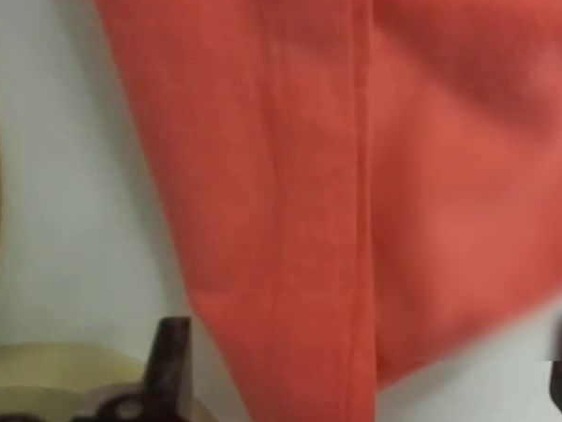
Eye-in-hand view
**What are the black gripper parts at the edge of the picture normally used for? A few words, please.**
Grasping and holding objects

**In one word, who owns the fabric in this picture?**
Unknown

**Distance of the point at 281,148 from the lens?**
0.17 m.

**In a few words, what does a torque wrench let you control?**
How tightly a bolt is turned

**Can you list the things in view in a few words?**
Red fabric, pale surface, yellowish rounded object, black gripper parts

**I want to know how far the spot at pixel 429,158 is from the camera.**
0.17 m.

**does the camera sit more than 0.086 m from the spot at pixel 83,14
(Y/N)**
Y.

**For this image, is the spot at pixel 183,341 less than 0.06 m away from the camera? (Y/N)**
N.

